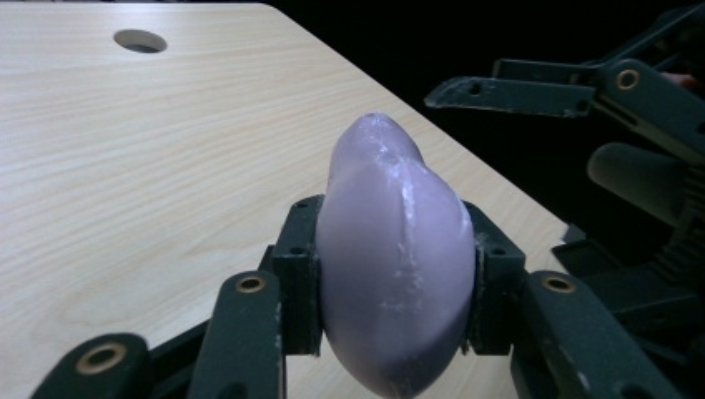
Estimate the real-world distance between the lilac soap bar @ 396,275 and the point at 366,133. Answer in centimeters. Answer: around 4.3 cm
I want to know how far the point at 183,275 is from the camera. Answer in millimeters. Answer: around 229 mm
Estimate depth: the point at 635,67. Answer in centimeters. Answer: around 9.9 cm
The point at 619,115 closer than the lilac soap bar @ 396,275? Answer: no
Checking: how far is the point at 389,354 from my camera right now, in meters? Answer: around 0.065 m
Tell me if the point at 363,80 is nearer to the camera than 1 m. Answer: yes
